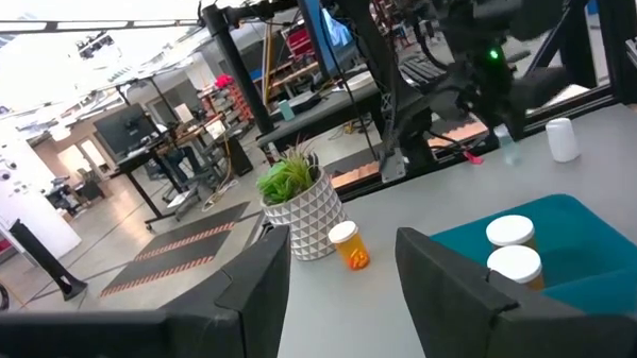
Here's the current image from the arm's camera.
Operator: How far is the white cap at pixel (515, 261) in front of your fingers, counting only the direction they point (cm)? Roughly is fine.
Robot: Looks like 18cm.
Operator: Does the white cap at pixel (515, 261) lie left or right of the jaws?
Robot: I'm going with right.
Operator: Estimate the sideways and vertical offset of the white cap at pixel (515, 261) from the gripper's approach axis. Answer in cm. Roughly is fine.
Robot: Shift 18cm to the right and 12cm down.
